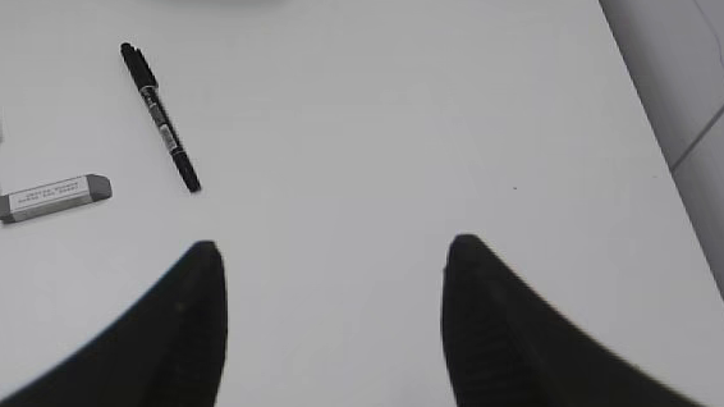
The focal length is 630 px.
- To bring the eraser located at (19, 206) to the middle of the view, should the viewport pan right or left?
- left
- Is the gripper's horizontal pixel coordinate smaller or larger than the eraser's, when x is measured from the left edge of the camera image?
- larger
